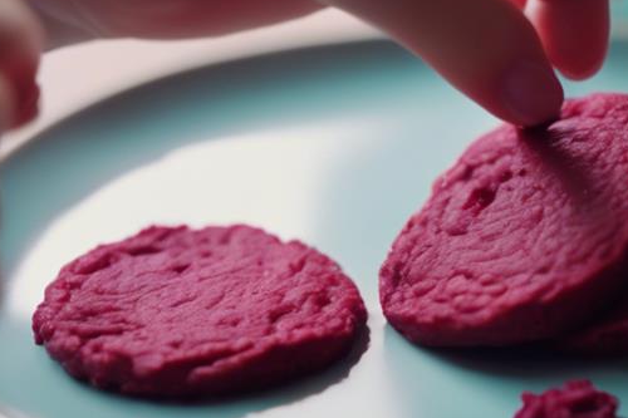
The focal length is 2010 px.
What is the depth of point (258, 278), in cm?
37.2
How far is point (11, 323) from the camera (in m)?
0.37
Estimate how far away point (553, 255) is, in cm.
35.8
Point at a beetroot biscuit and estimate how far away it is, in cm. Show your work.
Position in the image: (197, 311)
Edge pixels: (33, 319), (362, 306)
Size in pixels = √((362 - 33)² + (319 - 306)²) = 329 px
Actual size ≈ 5.9 cm
Distance = focal length · actual size / size in pixels = 2010 · 5.9 / 329 = 36.0 cm
